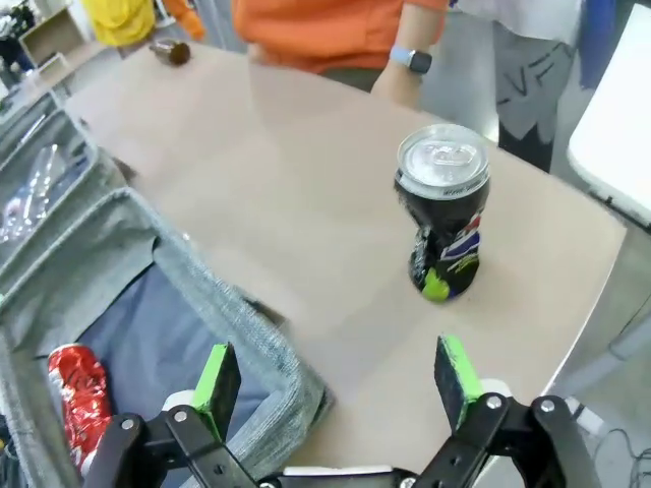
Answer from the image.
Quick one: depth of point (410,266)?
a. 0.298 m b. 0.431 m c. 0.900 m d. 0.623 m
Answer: a
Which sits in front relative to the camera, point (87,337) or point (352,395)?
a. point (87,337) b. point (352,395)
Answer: b
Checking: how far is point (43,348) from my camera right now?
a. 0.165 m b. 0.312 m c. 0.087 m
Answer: b
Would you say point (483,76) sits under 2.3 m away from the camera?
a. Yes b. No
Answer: a
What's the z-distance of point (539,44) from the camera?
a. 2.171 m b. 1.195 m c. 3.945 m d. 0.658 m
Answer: d
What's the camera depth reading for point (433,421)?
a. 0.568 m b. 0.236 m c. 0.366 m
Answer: b
